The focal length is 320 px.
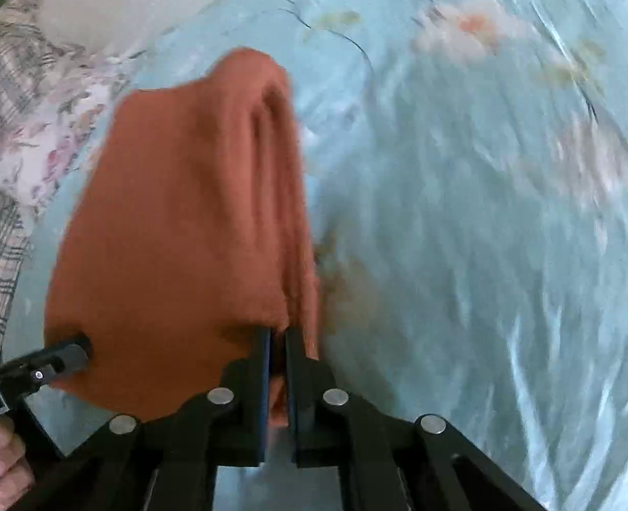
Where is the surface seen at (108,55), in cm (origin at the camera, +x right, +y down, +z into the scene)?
(-46.4, -47.5, 51.0)

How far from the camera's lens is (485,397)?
8.3 cm

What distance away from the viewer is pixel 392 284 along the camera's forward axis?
124 mm

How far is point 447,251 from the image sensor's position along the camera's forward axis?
11.7 cm

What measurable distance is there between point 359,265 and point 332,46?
21.8cm

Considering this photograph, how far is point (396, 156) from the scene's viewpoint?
160mm

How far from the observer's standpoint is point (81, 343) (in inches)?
5.75

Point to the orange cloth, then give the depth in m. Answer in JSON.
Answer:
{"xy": [186, 234], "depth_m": 0.150}

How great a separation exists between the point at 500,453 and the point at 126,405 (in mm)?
171

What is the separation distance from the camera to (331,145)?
0.191m

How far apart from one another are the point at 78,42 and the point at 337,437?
87.7 centimetres

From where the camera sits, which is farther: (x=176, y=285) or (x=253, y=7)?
(x=253, y=7)

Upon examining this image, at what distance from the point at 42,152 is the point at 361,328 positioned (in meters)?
0.692

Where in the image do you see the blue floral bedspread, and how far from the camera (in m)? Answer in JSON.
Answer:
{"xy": [484, 224], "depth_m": 0.114}

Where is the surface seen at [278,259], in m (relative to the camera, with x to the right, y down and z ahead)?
(-0.016, 0.002, 0.140)

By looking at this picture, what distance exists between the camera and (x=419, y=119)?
0.531 ft

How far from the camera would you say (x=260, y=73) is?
0.187 metres

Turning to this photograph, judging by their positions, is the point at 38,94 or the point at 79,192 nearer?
the point at 79,192
